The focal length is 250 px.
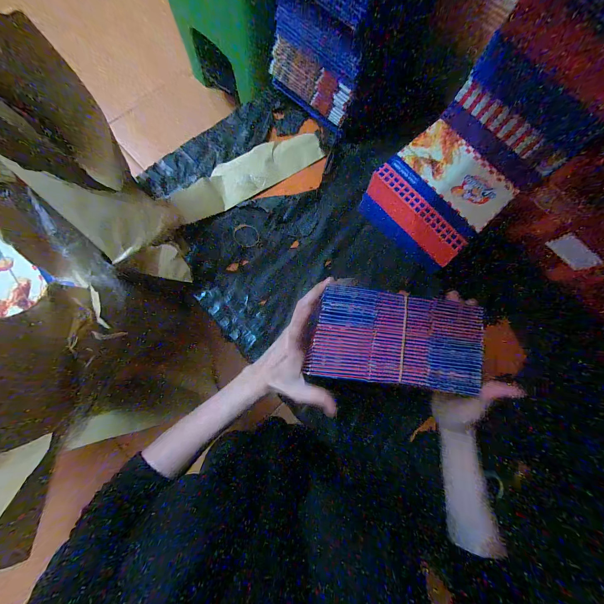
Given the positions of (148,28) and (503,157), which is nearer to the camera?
(503,157)

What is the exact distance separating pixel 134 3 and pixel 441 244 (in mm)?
760

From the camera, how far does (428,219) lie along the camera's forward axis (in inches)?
14.52

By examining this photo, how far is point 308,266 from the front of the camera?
426 millimetres

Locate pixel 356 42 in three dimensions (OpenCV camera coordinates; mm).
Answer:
(83, -393, 383)

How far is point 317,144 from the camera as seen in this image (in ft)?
1.549

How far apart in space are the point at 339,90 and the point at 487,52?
0.205 metres

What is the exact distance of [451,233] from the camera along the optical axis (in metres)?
0.364

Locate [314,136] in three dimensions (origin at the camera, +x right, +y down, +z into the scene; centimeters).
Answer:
(2.3, -31.0, 47.4)

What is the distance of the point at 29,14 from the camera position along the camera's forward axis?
0.398 metres

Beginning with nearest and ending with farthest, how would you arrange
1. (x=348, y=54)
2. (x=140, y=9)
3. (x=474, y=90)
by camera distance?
(x=474, y=90) → (x=348, y=54) → (x=140, y=9)

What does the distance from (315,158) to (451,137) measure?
223 mm

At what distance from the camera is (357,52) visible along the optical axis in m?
0.390

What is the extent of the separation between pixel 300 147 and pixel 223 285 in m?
0.296

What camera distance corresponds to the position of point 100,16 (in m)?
0.484

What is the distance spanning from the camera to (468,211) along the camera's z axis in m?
0.380

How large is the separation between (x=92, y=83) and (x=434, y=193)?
66.8 centimetres

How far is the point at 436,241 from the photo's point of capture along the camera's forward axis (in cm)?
36.5

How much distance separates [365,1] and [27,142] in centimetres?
46.5

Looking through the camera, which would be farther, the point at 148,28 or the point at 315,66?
the point at 148,28

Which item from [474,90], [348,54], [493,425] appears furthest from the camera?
[348,54]

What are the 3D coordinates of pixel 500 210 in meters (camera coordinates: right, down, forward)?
(0.295, -0.136, 0.377)

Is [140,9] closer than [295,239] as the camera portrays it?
No
